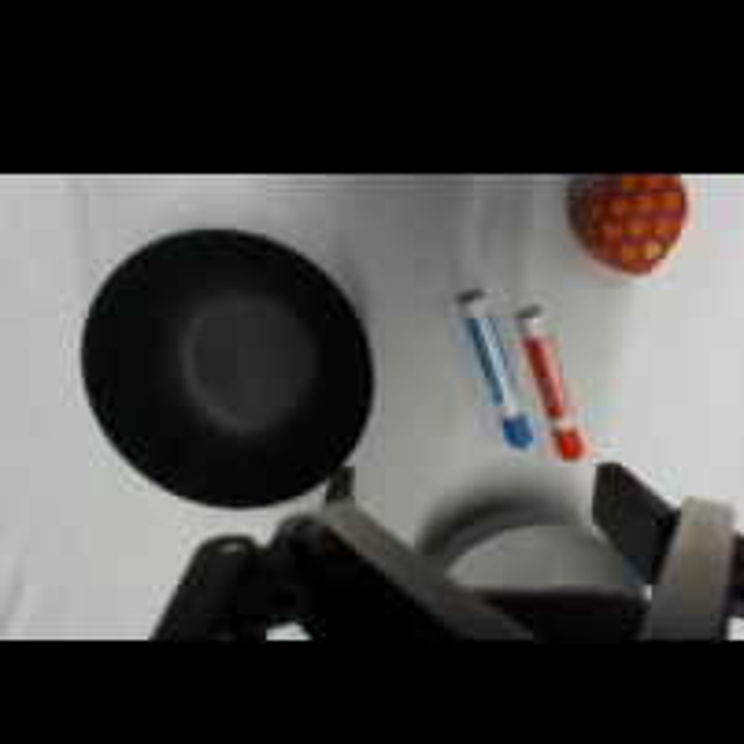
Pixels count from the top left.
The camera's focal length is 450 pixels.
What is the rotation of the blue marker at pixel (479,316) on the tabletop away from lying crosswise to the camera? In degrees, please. 68
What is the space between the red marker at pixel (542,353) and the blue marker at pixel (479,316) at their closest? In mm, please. 14
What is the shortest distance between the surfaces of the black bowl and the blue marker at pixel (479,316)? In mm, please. 76
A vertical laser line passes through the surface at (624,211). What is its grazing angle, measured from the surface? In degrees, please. 69
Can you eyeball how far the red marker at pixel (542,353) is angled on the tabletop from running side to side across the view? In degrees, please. 68
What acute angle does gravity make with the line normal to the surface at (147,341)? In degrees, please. 61
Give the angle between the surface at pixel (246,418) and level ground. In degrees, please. 6
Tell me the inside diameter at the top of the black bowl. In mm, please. 165
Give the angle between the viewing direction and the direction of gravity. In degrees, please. 11
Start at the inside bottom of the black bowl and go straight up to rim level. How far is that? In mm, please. 57
